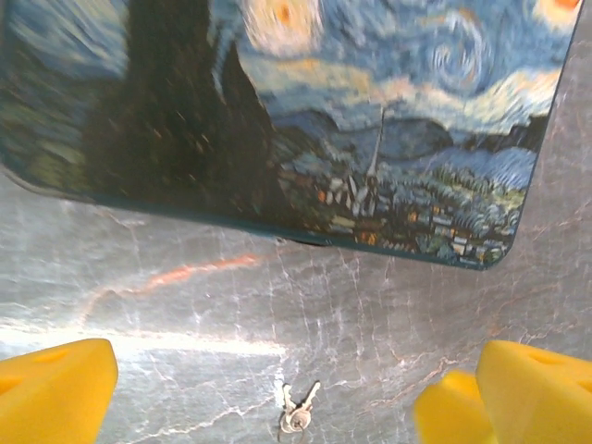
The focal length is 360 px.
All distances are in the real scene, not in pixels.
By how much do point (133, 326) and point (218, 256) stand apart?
0.051 meters

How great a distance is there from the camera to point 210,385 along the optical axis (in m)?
0.190

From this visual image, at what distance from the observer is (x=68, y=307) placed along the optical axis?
0.160m

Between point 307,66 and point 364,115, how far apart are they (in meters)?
0.023

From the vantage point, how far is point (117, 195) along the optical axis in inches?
3.61

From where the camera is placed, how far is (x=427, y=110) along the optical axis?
12.0 cm

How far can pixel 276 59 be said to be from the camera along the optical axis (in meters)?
0.100

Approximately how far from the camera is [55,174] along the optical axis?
0.086 m

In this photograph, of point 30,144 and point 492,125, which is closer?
point 30,144

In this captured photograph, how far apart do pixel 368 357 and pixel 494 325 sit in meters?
0.104

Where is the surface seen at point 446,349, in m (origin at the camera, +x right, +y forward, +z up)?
(0.105, 0.245, -0.086)

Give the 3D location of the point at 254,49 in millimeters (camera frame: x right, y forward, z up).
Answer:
(-10, 98, 47)

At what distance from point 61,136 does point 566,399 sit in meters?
0.118

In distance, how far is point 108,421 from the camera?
174mm

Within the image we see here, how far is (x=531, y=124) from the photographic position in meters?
0.137

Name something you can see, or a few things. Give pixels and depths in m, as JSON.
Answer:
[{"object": "keys", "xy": [298, 413], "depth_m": 0.211}]

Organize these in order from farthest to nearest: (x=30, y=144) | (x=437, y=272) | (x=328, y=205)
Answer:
(x=437, y=272)
(x=328, y=205)
(x=30, y=144)

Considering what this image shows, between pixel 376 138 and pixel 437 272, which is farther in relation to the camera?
pixel 437 272
